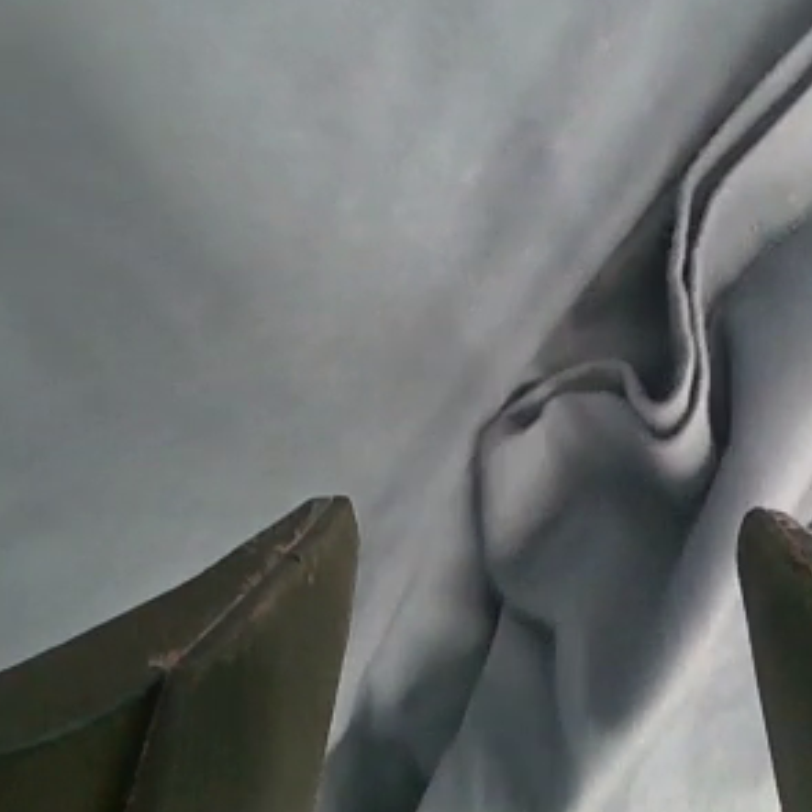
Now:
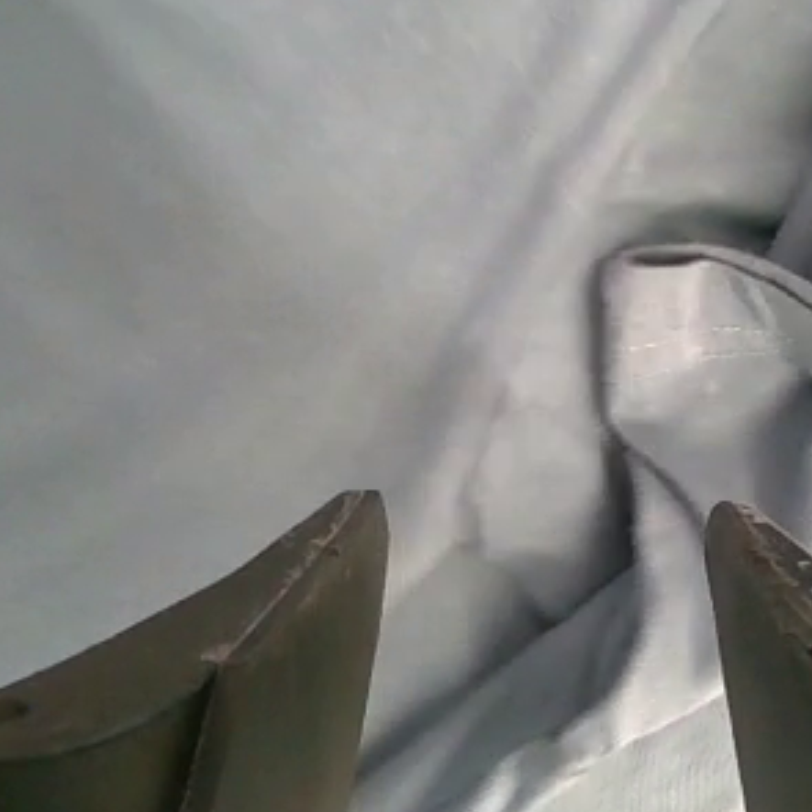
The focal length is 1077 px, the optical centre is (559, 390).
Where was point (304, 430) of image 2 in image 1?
hidden
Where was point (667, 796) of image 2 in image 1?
out of view
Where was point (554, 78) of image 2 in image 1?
[490, 250]
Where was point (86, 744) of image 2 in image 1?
on the gripper
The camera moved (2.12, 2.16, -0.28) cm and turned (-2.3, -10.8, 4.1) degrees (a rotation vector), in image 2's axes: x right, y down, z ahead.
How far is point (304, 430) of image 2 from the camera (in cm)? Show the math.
Match in image 1: hidden, so can't triangulate
Depth ~ 17.5 cm
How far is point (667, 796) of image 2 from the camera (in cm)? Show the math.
Match in image 1: out of view, so can't triangulate
Depth ~ 22.0 cm
